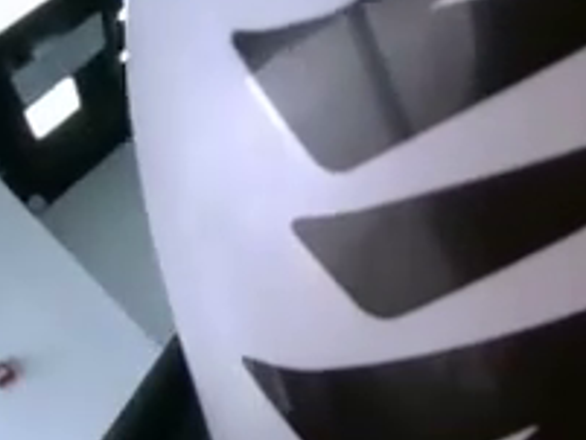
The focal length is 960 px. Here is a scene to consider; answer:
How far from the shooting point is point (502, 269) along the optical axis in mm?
58

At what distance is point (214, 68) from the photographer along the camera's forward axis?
64 mm

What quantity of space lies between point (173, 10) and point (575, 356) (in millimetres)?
35

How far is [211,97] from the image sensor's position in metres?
0.065

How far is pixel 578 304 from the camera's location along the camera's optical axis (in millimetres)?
58

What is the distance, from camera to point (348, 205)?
2.39 inches

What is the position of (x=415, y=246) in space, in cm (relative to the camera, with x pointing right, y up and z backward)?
(0.8, -0.2, -6.0)

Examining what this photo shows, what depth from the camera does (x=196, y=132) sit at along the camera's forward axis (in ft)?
0.217

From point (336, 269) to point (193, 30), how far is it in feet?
0.058

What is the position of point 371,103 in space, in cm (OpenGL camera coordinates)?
(0.5, 0.7, -5.8)

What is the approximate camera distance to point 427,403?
6.3 cm

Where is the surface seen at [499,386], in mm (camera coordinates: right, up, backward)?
(13, -11, -61)

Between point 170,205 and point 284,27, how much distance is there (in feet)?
0.057

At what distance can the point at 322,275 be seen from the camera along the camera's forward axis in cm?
6.3

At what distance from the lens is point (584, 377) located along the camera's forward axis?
0.195 ft

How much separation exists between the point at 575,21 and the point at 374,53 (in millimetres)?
12
